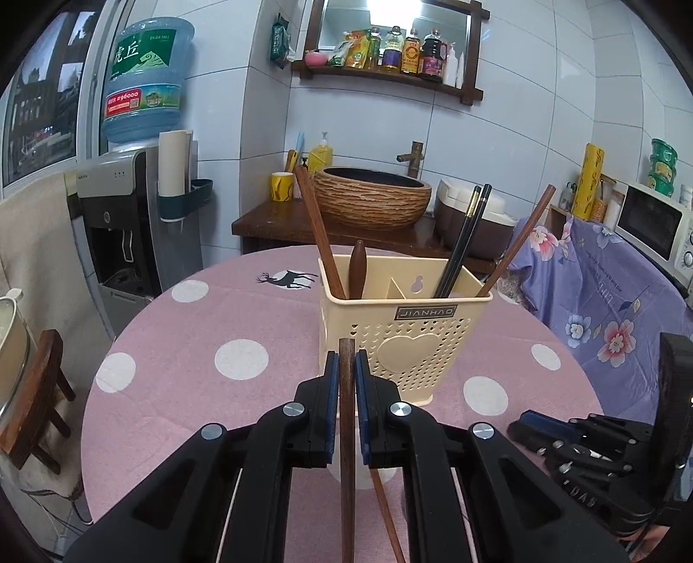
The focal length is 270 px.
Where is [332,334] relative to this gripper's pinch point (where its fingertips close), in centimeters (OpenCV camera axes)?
(-1.0, -0.4, 5.7)

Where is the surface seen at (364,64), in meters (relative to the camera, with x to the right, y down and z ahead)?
(0.064, -0.835, 0.715)

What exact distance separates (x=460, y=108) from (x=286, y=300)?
1.031 meters

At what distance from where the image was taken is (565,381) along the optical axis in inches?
12.25

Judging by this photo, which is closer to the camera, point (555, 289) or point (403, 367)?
point (403, 367)

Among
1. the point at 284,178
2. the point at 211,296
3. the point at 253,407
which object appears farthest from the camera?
the point at 284,178

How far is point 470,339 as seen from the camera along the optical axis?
0.389 meters

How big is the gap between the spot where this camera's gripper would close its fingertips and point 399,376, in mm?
123

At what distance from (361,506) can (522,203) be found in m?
1.299

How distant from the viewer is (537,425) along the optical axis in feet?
0.472

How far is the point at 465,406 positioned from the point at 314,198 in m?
0.284

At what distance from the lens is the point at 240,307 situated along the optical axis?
15.36 inches

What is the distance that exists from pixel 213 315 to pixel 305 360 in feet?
0.538

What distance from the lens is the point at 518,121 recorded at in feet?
2.632

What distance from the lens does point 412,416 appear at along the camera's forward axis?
0.071 metres

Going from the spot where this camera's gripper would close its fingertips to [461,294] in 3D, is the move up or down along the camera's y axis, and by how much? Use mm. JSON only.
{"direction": "up", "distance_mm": 31}

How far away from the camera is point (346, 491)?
0.384 ft

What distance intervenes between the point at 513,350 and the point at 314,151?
0.941 meters

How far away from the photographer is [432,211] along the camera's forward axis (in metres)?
0.991

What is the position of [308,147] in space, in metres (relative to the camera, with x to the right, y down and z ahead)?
(-0.160, -0.593, 0.985)

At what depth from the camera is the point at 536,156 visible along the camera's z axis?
868mm

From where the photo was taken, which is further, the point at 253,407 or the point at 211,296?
the point at 211,296

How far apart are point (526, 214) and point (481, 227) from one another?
67.7 cm

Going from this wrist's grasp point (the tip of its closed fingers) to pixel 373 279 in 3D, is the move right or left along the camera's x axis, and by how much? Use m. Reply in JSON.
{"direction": "right", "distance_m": 0.024}

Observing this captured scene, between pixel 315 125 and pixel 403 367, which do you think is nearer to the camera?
pixel 403 367

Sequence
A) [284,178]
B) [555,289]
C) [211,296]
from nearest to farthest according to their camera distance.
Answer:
[211,296] → [555,289] → [284,178]

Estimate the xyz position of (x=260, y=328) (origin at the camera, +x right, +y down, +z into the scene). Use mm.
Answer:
(-122, 54, 356)
